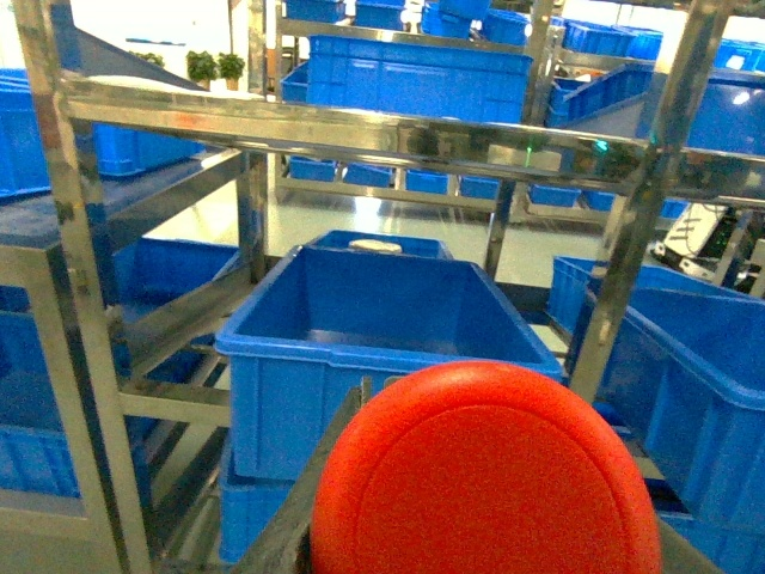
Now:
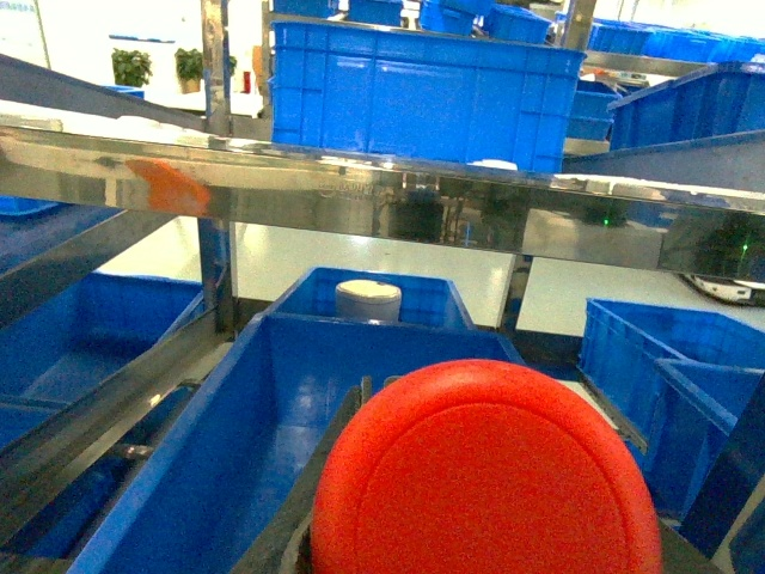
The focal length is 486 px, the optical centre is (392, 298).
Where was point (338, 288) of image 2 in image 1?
[351, 244]
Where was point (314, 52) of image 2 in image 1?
[339, 56]
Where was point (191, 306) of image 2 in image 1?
[230, 263]
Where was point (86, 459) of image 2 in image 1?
[175, 346]
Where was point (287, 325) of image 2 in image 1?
[317, 254]
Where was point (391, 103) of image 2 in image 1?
[393, 93]
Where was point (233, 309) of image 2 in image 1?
[265, 264]
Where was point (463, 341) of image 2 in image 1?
[445, 267]
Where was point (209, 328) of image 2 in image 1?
[245, 278]
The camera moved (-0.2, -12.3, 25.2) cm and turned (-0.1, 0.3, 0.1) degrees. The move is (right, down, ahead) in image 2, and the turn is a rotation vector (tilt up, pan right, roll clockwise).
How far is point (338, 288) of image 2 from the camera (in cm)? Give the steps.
Same point in image 1: (351, 244)
Lens distortion: small
Without the rotation = (351, 244) rotated by (0.1, -0.3, -0.1) degrees = (348, 243)
Disparity in y = 243 - 288 = -45 px
Pixels from centre = 243 - 298 = -55 px
Depth = (focal length * move down - pixels from centre * move ahead) / disparity = (486 * (-12.3) - (-55) * 25.2) / (-45) = (-5977.8 - (-1386)) / (-45) = -4591.8 / (-45) = 102.0 cm
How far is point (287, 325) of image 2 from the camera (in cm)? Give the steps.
Same point in image 1: (317, 254)
Lens distortion: small
Without the rotation = (317, 254) rotated by (0.1, -0.3, -0.1) degrees = (314, 253)
Disparity in y = 253 - 325 = -72 px
Pixels from centre = 253 - 298 = -45 px
Depth = (focal length * move down - pixels from centre * move ahead) / disparity = (486 * (-12.3) - (-45) * 25.2) / (-72) = (-5977.8 - (-1134)) / (-72) = -4843.8 / (-72) = 67.3 cm
